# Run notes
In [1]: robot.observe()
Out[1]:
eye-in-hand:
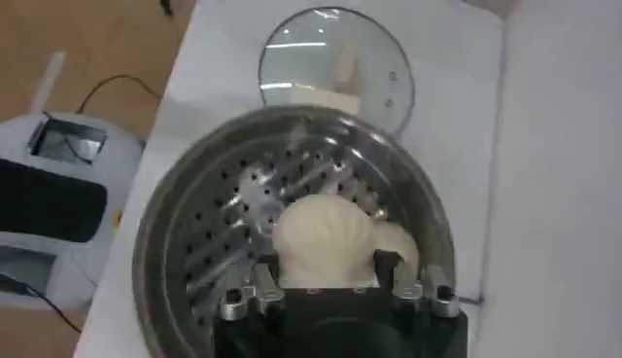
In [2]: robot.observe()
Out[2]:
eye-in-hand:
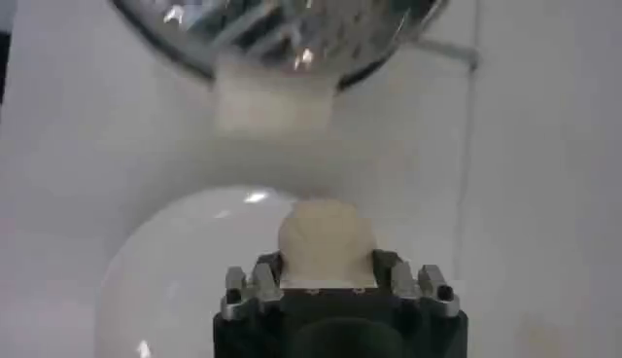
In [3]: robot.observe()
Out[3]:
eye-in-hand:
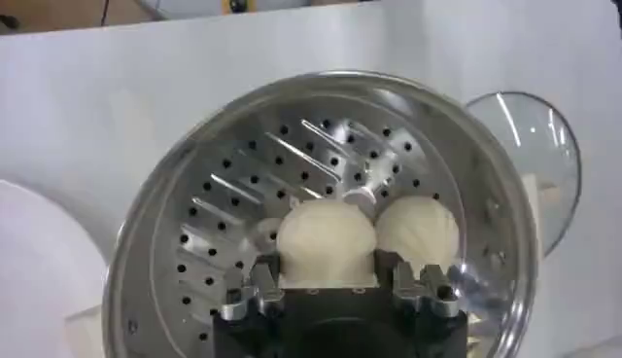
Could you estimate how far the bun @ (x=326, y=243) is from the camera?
19.0 centimetres
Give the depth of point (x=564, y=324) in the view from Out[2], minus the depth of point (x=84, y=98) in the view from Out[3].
17.4 centimetres
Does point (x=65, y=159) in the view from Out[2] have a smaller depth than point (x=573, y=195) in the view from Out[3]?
yes
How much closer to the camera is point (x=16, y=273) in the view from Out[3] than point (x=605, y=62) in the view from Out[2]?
20.8 centimetres
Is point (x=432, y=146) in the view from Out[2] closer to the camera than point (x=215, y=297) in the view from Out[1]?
no
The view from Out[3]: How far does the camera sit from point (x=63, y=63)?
34.5 centimetres
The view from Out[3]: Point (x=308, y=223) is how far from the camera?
19.5 centimetres
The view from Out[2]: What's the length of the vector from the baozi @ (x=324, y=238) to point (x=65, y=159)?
34.0 centimetres
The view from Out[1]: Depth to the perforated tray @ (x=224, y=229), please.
34.9 centimetres
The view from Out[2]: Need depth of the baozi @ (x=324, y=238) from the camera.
18.7 centimetres
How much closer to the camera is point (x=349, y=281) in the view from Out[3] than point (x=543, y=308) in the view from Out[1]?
23.1 centimetres
